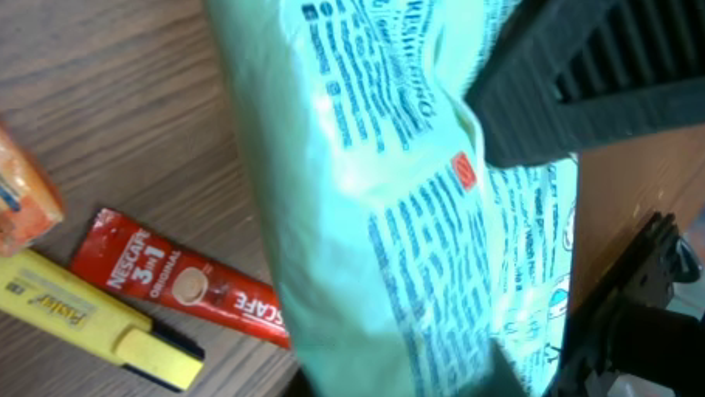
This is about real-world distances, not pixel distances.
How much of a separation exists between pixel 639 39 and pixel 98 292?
0.781ft

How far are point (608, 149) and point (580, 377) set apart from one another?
0.695 feet

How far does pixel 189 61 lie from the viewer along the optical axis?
0.852ft

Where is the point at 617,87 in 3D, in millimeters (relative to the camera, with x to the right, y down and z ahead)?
(49, -20, 89)

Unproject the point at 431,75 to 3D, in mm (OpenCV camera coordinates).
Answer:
(13, -20, 81)

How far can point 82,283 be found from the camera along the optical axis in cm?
23.5

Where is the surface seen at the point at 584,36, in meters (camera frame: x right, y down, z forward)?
(0.040, -0.028, 0.084)

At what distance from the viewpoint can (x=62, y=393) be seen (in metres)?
0.243

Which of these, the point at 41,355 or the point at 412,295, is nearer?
the point at 412,295

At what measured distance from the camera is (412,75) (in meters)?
0.077

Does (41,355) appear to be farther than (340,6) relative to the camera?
Yes

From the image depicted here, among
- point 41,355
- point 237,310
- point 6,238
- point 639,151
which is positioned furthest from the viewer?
point 639,151

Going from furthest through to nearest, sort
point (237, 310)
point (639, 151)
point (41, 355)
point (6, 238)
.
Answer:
1. point (639, 151)
2. point (237, 310)
3. point (41, 355)
4. point (6, 238)

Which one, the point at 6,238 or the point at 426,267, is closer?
the point at 426,267

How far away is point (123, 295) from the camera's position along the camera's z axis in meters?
0.251

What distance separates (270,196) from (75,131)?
8.08 inches

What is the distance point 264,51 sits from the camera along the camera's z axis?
0.067 meters

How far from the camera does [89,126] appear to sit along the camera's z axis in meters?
0.239

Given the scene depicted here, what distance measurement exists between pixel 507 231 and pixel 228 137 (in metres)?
0.203

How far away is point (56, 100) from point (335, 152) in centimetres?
21.3

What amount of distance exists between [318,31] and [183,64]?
0.212 m

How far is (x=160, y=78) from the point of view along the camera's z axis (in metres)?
0.253

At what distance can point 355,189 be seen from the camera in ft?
0.219
